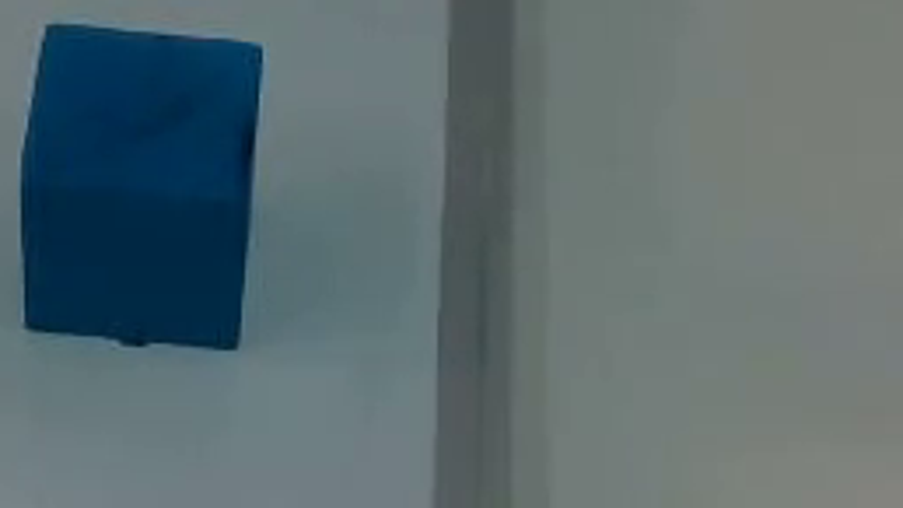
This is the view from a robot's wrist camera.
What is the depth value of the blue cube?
45.3 centimeters

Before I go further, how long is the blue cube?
6.8 centimeters

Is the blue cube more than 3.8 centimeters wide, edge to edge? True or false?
true

